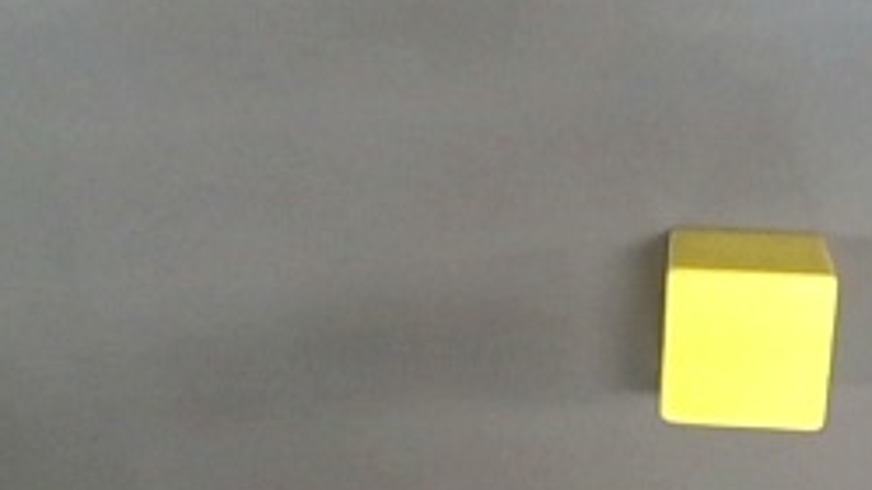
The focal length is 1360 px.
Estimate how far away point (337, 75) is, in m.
0.42
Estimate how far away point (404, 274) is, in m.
0.45
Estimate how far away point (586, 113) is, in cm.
42.5
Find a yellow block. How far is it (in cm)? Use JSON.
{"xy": [747, 292], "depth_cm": 39.3}
